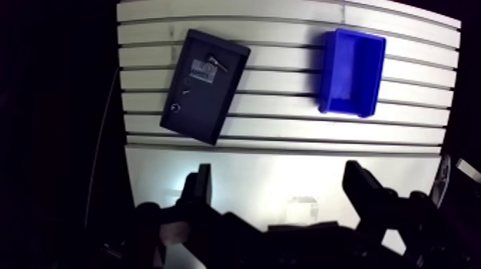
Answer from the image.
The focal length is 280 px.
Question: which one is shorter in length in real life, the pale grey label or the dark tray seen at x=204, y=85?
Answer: the pale grey label

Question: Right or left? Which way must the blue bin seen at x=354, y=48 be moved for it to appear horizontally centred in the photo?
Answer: left

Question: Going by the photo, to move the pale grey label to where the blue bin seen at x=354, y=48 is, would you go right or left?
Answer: right

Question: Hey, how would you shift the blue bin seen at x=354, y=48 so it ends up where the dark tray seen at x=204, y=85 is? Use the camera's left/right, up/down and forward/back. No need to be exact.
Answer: left 31 centimetres, down 8 centimetres and forward 5 centimetres

